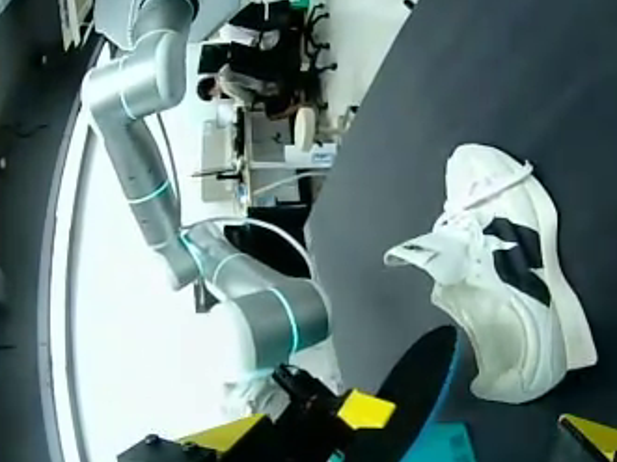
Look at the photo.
The point at (472, 293) is it farther from camera than the point at (472, 54)? (yes/no)
No
What depth does the camera see the sneaker seen at (504, 285) at?
30.7 cm
Of the two, the point at (517, 166) and the point at (317, 135), which one is farther back?
The point at (317, 135)
How far into the scene is the point at (353, 164), counting from the camera?
88.1 cm
